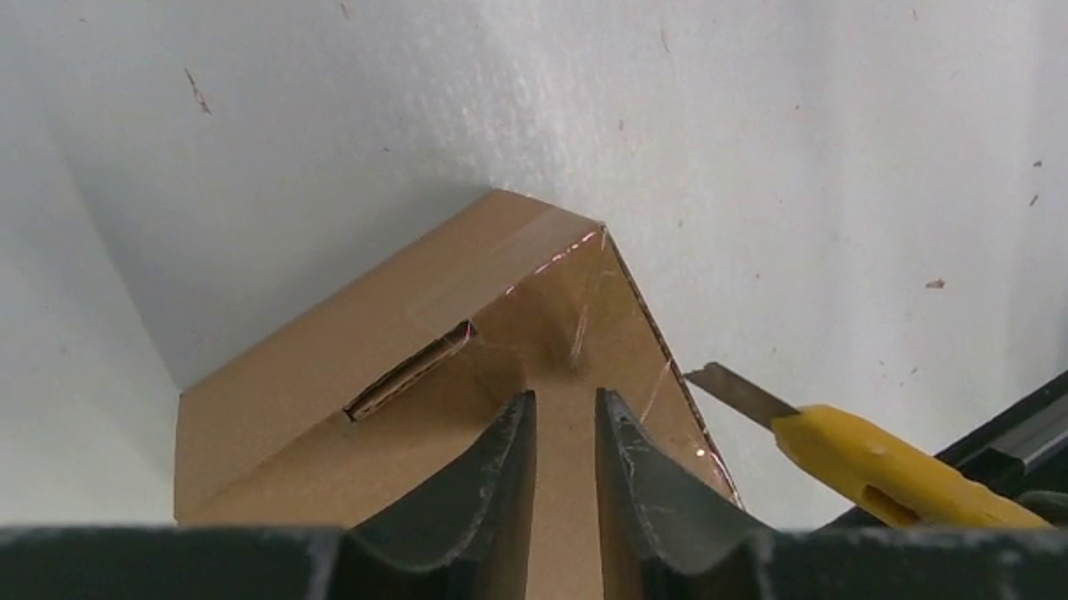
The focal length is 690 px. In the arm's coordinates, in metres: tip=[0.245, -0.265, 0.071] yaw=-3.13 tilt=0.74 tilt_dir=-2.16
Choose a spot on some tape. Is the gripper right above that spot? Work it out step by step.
Tape: at (581, 294)
Where the gripper would land: (554, 385)
Error right in the image ≈ 0.007 m
Error up in the image ≈ 0.019 m
Image right, in the arm's axes = (cos(yaw), sin(yaw)) = (cos(-3.13), sin(-3.13)) = (-1.000, -0.012)
Image up, in the arm's axes = (-sin(yaw), cos(yaw)) = (0.012, -1.000)
Move = error right · image right + error up · image up = 0.007 · (-1.000, -0.012) + 0.019 · (0.012, -1.000) = (-0.007, -0.019) m
Target = tip + move = (0.245, -0.265) + (-0.007, -0.019) = (0.238, -0.284) m
Distance to move = √((-0.007)² + (-0.019)²) = 0.02025 m
Lined up (within 0.02 m)? 0.02025 ≥ 0.02, so no
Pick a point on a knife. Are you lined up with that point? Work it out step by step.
Knife: at (875, 467)
Where the gripper would land: (554, 385)
Error right in the image ≈ 0.026 m
Error up in the image ≈ 0.004 m
Image right, in the arm's axes = (cos(yaw), sin(yaw)) = (cos(-3.13), sin(-3.13)) = (-1.000, -0.012)
Image up, in the arm's axes = (-sin(yaw), cos(yaw)) = (0.012, -1.000)
Move = error right · image right + error up · image up = 0.026 · (-1.000, -0.012) + 0.004 · (0.012, -1.000) = (-0.026, -0.004) m
Target = tip + move = (0.245, -0.265) + (-0.026, -0.004) = (0.219, -0.269) m
Distance to move = √((-0.026)² + (-0.004)²) = 0.026 m
Lined up (within 0.02 m)? 0.026 ≥ 0.02, so no
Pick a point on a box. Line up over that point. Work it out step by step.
Box: at (405, 356)
Where the gripper would land: (554, 385)
Error right in the image ≈ -0.031 m
Error up in the image ≈ 0.011 m
Image right, in the arm's axes = (cos(yaw), sin(yaw)) = (cos(-3.13), sin(-3.13)) = (-1.000, -0.012)
Image up, in the arm's axes = (-sin(yaw), cos(yaw)) = (0.012, -1.000)
Move = error right · image right + error up · image up = -0.031 · (-1.000, -0.012) + 0.011 · (0.012, -1.000) = (0.031, -0.011) m
Target = tip + move = (0.245, -0.265) + (0.031, -0.011) = (0.276, -0.276) m
Distance to move = √(0.031² + (-0.011)²) = 0.033 m
Lined up before moving (within 0.02 m)? 0.033 ≥ 0.02, so no
